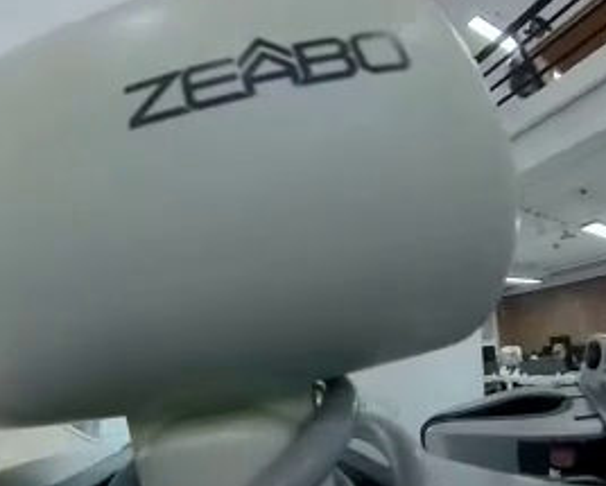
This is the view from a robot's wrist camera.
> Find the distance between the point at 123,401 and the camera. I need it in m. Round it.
0.06m
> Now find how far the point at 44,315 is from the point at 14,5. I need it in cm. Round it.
110cm
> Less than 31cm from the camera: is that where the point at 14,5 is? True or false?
false
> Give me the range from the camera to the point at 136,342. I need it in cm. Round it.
6cm
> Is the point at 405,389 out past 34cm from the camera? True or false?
true
